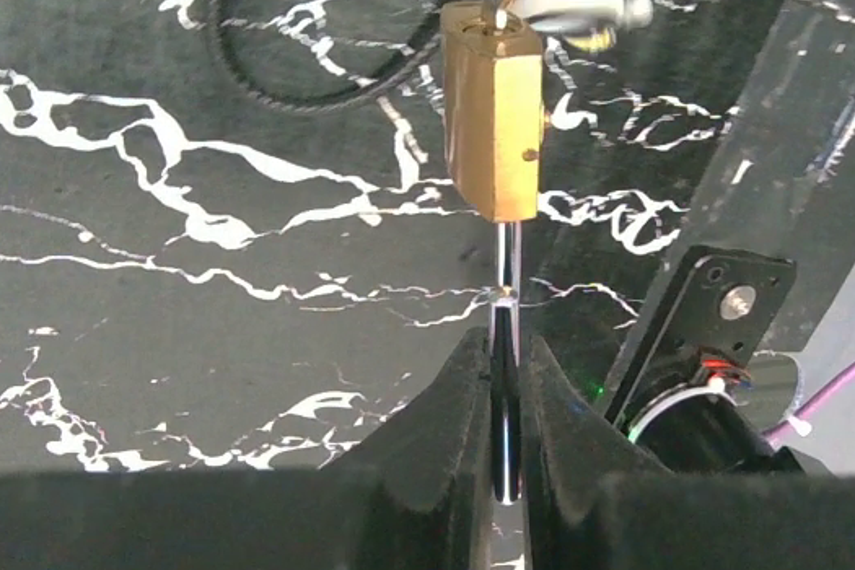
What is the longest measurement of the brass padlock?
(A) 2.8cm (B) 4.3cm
(A) 2.8cm
